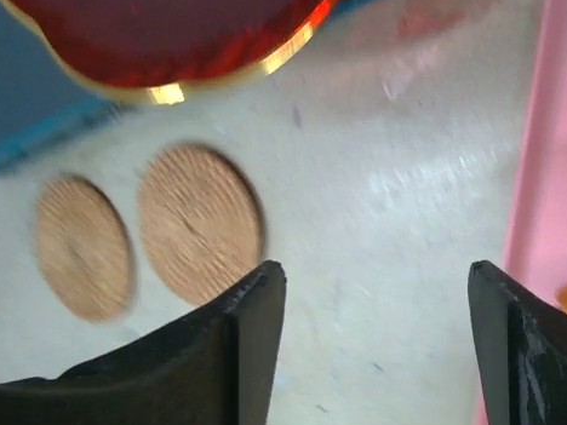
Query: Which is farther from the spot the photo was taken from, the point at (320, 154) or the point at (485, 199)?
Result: the point at (320, 154)
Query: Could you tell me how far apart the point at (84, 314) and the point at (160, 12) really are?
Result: 261 mm
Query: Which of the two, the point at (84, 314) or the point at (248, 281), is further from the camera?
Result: the point at (84, 314)
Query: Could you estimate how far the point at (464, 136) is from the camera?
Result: 219 mm
